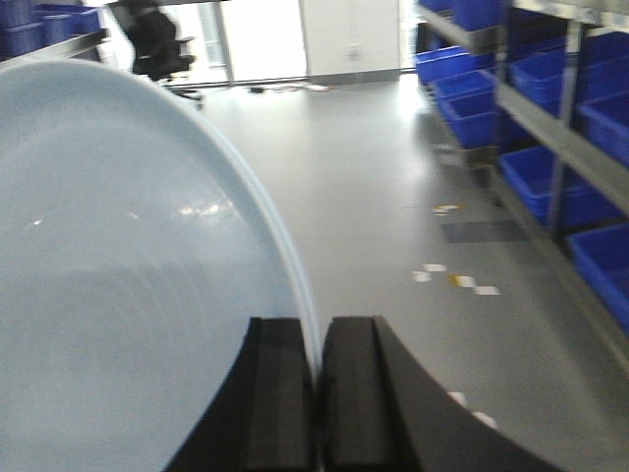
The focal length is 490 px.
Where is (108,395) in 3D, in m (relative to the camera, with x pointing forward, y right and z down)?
(0.156, -0.064, 0.056)

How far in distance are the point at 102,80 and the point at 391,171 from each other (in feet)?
8.748

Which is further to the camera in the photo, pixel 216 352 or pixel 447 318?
pixel 447 318

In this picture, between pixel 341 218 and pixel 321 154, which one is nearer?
pixel 341 218

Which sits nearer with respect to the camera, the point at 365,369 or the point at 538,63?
the point at 365,369

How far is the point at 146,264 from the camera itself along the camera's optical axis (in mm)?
153

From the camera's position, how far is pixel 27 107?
0.161 metres

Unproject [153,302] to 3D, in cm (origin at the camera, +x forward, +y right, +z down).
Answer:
(15.3, -5.0, 2.6)

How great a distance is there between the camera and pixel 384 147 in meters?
3.097

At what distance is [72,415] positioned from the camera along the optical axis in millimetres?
158

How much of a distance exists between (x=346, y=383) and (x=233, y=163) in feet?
0.224

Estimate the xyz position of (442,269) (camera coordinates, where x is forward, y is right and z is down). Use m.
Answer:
(1.875, 0.497, 0.194)

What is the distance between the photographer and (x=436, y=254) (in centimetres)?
197.3

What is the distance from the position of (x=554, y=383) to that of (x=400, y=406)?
4.926ft

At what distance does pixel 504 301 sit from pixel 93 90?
1721mm

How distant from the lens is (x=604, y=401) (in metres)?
1.295

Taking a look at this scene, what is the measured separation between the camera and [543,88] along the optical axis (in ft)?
5.158

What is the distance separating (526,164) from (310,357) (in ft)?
6.866

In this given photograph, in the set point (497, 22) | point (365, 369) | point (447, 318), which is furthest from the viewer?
point (497, 22)

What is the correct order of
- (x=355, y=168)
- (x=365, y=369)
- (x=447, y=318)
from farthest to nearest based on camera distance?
(x=355, y=168) > (x=447, y=318) > (x=365, y=369)

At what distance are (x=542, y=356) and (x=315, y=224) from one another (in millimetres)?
1133

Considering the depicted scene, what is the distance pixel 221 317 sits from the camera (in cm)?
14.6

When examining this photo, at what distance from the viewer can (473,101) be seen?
98.68 inches
